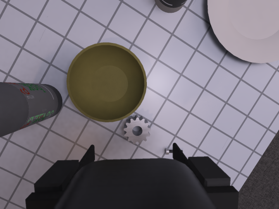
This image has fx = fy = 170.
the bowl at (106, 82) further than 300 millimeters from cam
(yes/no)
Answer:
no
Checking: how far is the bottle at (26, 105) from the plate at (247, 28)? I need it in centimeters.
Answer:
28.9 centimeters
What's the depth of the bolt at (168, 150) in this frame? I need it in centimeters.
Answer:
23.9 centimeters
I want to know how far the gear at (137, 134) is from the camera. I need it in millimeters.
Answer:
226 millimeters
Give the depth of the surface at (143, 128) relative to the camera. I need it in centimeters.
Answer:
21.8 centimeters
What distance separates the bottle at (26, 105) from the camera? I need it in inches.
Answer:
5.8 inches
